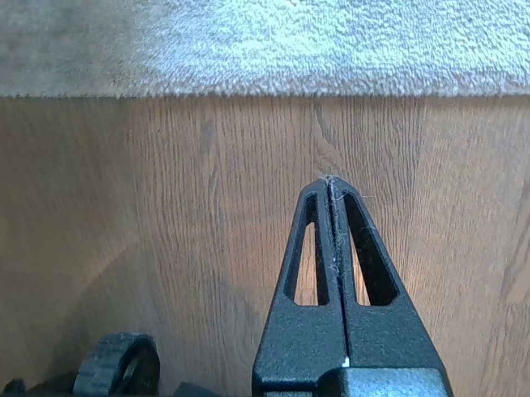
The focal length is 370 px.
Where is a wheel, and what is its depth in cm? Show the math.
Position in the image: (116, 362)
Endpoints: (80, 365), (159, 365)
Apparent span = 159 - 80 = 79 px
Physical span ≈ 10.9 cm
Depth = focal length × physical span / apparent span = 370 × 10.9 / 79 = 51.1 cm
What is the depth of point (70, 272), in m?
0.559
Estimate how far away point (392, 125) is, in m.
0.408
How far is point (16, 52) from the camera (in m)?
0.432
